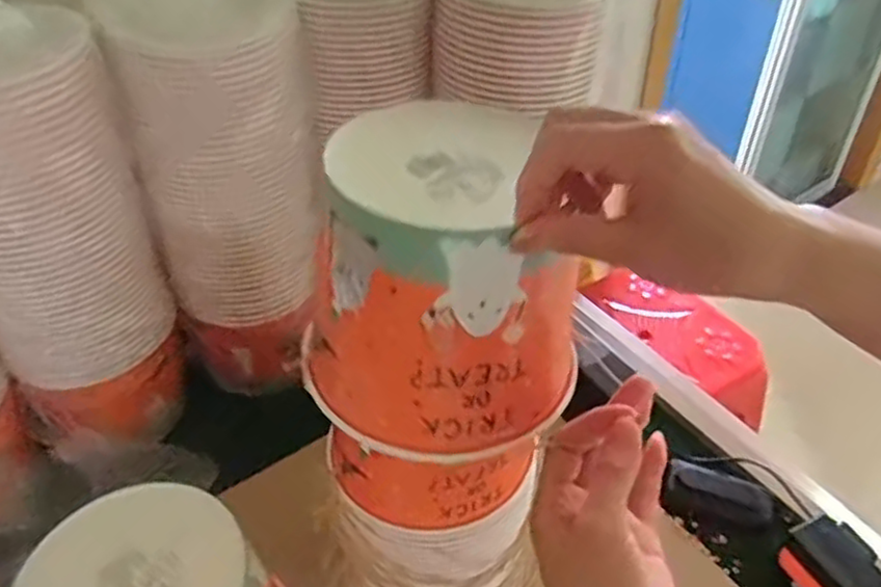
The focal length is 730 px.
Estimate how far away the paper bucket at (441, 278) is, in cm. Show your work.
Edge pixels: (441, 101), (441, 454)
Actual size ≈ 19.0 cm
Apparent size = 454 - 101 = 353 px
Depth = focal length · actual size / apparent size = 730 · 19.0 / 353 = 39.3 cm
